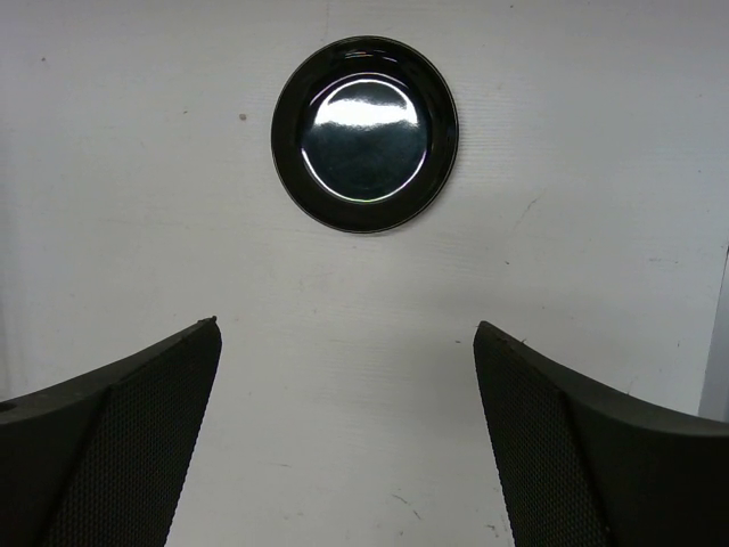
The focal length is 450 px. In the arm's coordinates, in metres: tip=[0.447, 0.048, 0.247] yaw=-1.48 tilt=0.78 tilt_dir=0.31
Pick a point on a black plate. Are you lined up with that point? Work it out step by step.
Black plate: at (366, 125)
Where the gripper would land if it went straight down: (415, 263)
Error right in the picture ≈ -0.041 m
Error up in the picture ≈ 0.111 m
Picture right, in the arm's axes = (cos(yaw), sin(yaw)) = (cos(-1.48), sin(-1.48)) = (0.091, -0.996)
Picture up, in the arm's axes = (-sin(yaw), cos(yaw)) = (0.996, 0.091)
Move = error right * picture right + error up * picture up = -0.041 * (0.091, -0.996) + 0.111 * (0.996, 0.091) = (0.107, 0.051) m
New position = tip + move = (0.447, 0.048) + (0.107, 0.051) = (0.554, 0.099) m
Length of the move = sqrt(0.107^2 + 0.051^2) = 0.119 m
Lined up (within 0.02 m)? 0.119 >= 0.02, so no
